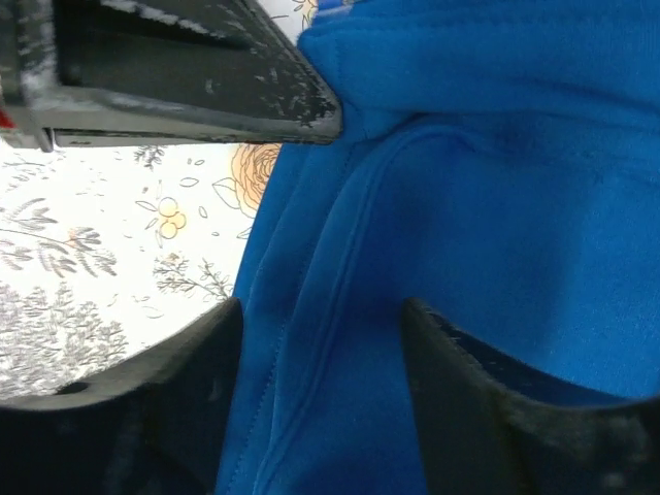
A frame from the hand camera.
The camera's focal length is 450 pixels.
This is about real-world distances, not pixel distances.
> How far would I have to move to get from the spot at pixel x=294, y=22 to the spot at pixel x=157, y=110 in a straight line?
around 4.0 in
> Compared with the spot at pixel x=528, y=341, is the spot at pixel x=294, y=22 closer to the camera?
no
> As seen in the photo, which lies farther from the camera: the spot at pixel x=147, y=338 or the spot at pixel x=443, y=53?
the spot at pixel x=147, y=338
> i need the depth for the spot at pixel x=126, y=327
around 7.5 in
